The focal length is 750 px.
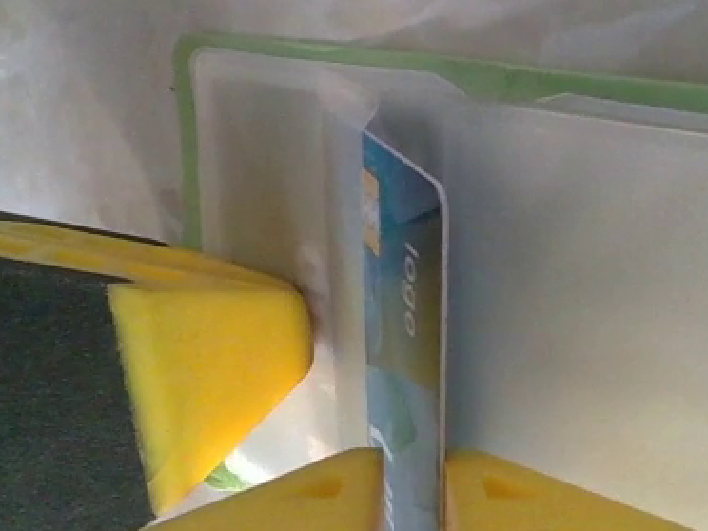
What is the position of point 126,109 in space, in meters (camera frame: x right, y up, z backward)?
(-0.054, 0.037, -0.180)

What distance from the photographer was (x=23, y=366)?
10.8 centimetres

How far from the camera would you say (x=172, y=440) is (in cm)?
11.4

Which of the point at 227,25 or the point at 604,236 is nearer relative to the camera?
the point at 604,236

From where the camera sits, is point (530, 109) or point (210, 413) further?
point (210, 413)

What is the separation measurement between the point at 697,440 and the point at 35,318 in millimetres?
88

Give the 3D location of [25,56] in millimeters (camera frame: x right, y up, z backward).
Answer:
(-93, 59, -213)

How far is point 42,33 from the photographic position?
201mm

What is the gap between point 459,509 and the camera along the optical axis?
2.98 inches

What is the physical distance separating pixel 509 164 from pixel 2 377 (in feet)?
0.245

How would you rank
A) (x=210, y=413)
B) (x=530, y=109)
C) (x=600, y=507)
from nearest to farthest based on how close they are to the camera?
1. (x=600, y=507)
2. (x=530, y=109)
3. (x=210, y=413)

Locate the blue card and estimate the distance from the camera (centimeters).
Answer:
(406,238), 10.6 centimeters

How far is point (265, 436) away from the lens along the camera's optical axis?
0.550 feet

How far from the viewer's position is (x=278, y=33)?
13.2cm

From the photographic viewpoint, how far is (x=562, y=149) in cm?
9.1

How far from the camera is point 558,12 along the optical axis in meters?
0.091

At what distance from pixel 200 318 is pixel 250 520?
47 mm

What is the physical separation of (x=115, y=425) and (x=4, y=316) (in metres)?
0.021
